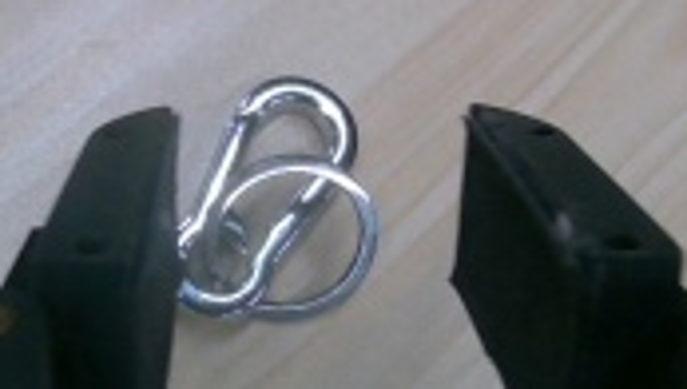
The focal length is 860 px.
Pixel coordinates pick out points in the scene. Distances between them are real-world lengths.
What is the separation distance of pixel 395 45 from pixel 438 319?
5.4 centimetres

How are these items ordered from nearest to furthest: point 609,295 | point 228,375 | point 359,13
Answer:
point 609,295 → point 228,375 → point 359,13

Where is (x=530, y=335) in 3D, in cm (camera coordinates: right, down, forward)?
(1.7, 1.3, 8.6)

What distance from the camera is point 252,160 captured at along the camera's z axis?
15.7cm

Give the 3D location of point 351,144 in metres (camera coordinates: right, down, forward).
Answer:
(0.001, -0.010, 0.163)

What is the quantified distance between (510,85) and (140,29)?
75 mm

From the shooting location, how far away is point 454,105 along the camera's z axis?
17.4 centimetres

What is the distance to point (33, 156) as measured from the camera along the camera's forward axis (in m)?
0.143

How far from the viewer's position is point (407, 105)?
0.558 ft

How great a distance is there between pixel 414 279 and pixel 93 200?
8.9 centimetres

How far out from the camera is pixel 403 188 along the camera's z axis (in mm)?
165

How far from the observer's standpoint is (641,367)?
0.256 ft

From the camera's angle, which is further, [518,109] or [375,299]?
[518,109]

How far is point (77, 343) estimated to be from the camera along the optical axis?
72mm

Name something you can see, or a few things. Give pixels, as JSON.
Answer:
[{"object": "key ring", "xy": [272, 204]}]

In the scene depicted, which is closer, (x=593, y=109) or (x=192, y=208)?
(x=192, y=208)

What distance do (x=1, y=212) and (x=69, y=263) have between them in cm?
7.7

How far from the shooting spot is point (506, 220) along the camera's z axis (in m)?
0.090
